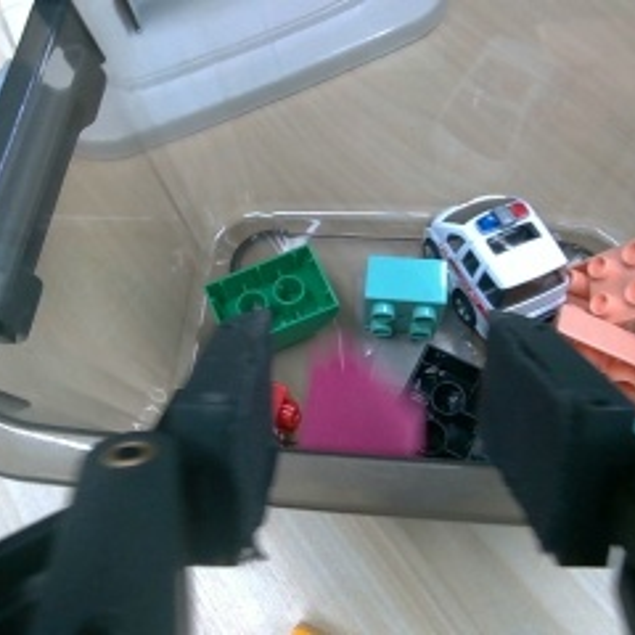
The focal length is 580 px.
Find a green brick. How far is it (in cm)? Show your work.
Position in the image: (281, 284)
Endpoints: (257, 263), (290, 344)
Span in the image = √((290 - 257)² + (344 - 263)²) = 87 px
True span ≈ 3.7 cm
Depth = focal length × true span / span in the image = 580 × 3.7 / 87 = 24.7 cm
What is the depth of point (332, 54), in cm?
31.5
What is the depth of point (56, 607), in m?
0.05
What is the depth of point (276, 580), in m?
0.22
